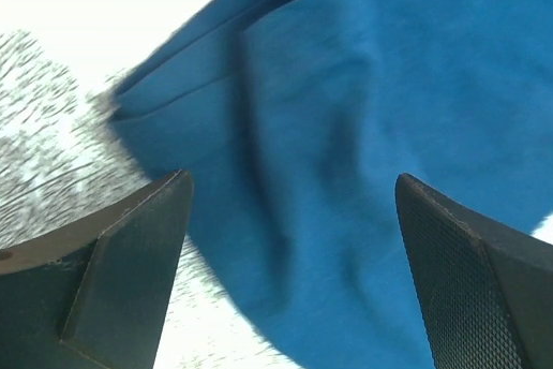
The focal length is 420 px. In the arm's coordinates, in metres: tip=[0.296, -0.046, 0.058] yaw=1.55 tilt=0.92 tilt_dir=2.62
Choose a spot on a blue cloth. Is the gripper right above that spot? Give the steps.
Blue cloth: pixel (420, 35)
Spot straight below the gripper: (254, 169)
Gap right in the picture ~ 0.100 m
Gap up in the picture ~ 0.062 m
Picture right, in the arm's axes = (cos(yaw), sin(yaw)) = (cos(1.55), sin(1.55)) = (0.021, 1.000)
Picture up, in the arm's axes = (-sin(yaw), cos(yaw)) = (-1.000, 0.021)
Move = gap right * picture right + gap up * picture up = 0.100 * (0.021, 1.000) + 0.062 * (-1.000, 0.021) = (-0.060, 0.101) m
Goal = tip + move = (0.296, -0.046) + (-0.060, 0.101) = (0.236, 0.055) m
Length of the move = sqrt((-0.060)**2 + 0.101**2) = 0.117 m
Lined up (within 0.02 m)? 0.117 >= 0.02, so no
